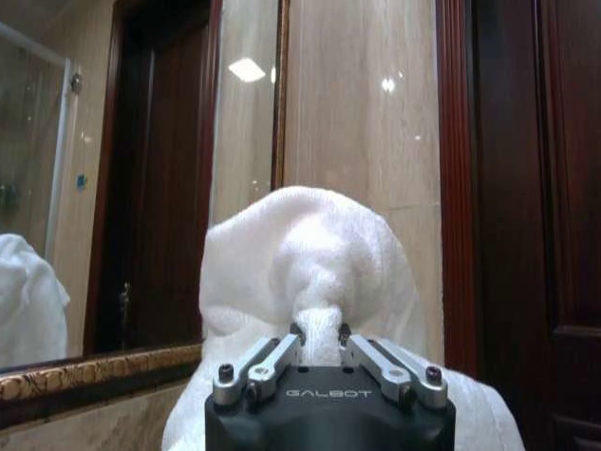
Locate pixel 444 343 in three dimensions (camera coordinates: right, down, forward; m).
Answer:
(0.295, 0.180, 0.624)

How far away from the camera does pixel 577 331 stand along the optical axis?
599 millimetres

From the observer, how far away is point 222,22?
1138mm

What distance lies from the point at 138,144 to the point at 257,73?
30.03 inches

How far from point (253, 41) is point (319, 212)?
96.5 cm

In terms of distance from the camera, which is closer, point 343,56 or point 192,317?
point 343,56

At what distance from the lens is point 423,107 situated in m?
0.728

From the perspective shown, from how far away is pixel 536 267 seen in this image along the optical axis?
2.114 ft

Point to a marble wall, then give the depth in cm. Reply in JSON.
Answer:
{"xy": [366, 112], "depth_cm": 80.8}

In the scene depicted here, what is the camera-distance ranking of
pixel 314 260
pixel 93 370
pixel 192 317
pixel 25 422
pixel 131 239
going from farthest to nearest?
pixel 131 239 → pixel 192 317 → pixel 93 370 → pixel 25 422 → pixel 314 260

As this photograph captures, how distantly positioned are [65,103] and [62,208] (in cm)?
45.8

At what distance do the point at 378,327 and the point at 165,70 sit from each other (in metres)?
1.483

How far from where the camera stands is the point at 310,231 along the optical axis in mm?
208

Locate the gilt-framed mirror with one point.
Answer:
(138, 187)

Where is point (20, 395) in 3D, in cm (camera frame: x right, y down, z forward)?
(-30.7, 14.0, 34.1)

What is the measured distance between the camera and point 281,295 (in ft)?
0.679

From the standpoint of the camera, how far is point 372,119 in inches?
31.31

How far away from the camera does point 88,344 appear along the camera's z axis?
132.2 cm

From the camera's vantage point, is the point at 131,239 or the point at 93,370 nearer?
the point at 93,370
